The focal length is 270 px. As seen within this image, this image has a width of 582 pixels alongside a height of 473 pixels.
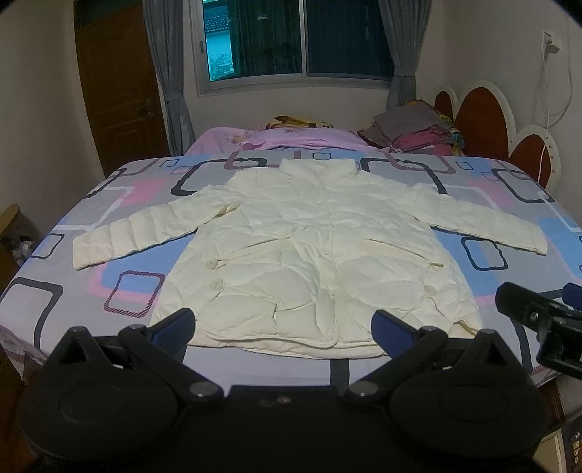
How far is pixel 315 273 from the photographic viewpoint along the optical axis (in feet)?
1.451

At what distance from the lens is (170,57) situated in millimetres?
1547

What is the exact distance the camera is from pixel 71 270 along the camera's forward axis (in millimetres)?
477

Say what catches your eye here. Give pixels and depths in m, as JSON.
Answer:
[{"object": "pink quilt", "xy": [291, 140], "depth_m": 1.073}, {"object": "brown door", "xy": [120, 84], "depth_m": 1.666}, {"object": "cream quilted jacket", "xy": [309, 247], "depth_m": 0.485}, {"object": "bed sheet", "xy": [138, 193], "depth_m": 0.742}]

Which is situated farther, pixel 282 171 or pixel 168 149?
pixel 168 149

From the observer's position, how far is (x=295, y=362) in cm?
33.8

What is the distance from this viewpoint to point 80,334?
76 mm

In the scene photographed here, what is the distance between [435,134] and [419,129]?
0.363ft

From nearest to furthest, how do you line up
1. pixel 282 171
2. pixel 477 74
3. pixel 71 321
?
pixel 71 321
pixel 282 171
pixel 477 74

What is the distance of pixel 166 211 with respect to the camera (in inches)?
24.66

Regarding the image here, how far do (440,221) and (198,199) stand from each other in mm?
592

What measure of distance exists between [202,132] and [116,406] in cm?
235.0

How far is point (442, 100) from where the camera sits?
171.3 centimetres

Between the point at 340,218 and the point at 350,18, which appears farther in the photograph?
the point at 350,18

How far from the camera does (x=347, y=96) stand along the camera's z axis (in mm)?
1919

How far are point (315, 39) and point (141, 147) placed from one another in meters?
1.717

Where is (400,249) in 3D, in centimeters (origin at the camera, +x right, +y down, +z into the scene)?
(20.2, 0.0, 46.6)

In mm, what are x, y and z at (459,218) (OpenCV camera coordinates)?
(419, -77, 574)
